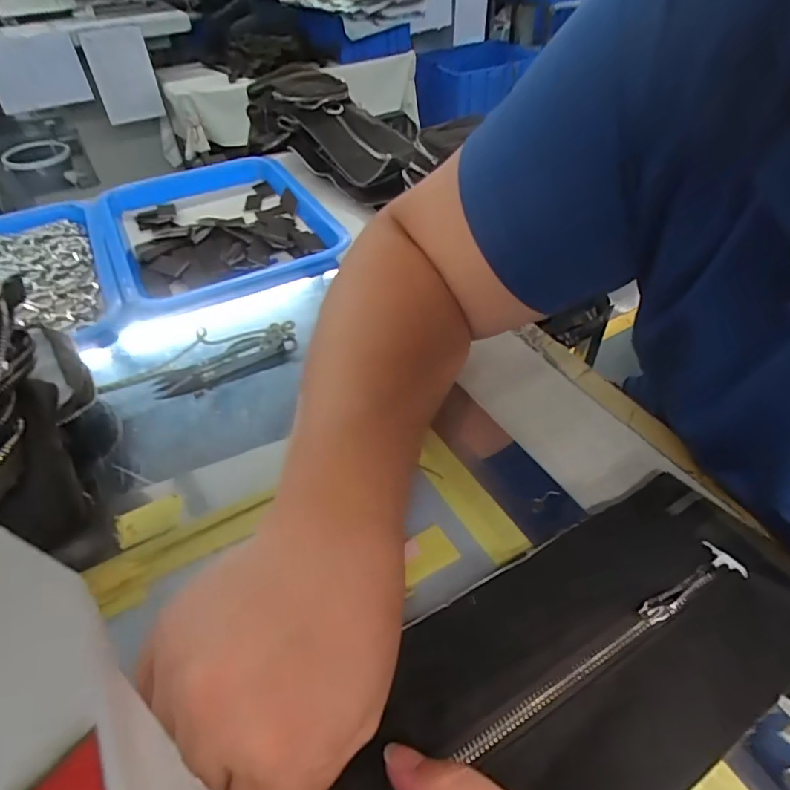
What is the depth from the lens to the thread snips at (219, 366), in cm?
41.7
